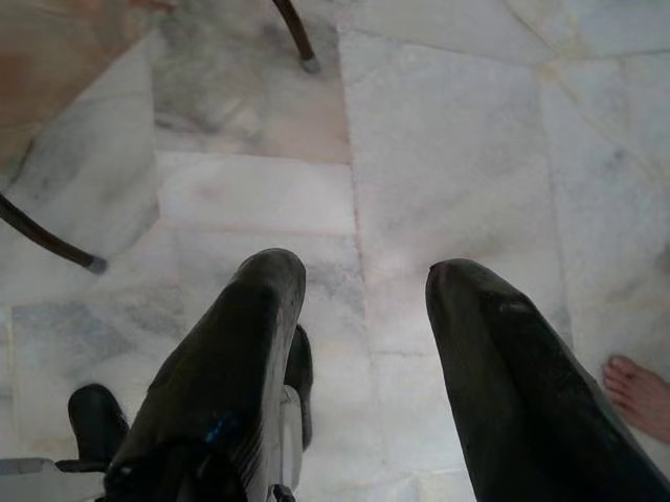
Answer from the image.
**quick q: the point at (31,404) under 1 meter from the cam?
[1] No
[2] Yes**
2

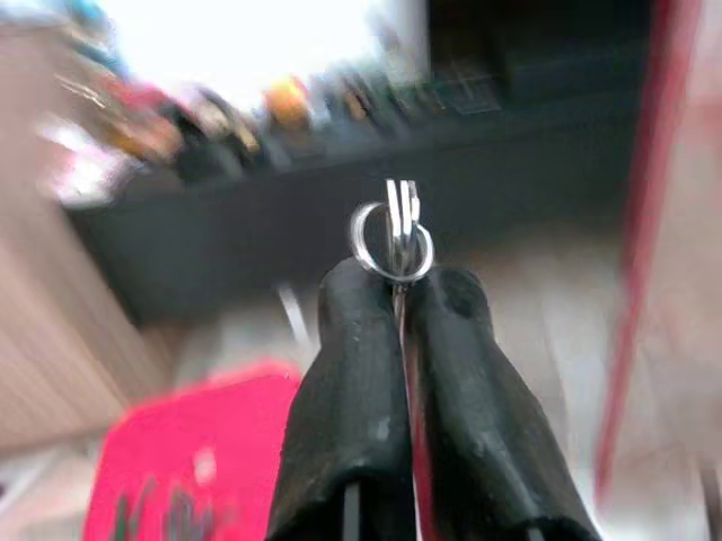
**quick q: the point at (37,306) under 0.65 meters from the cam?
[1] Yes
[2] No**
2

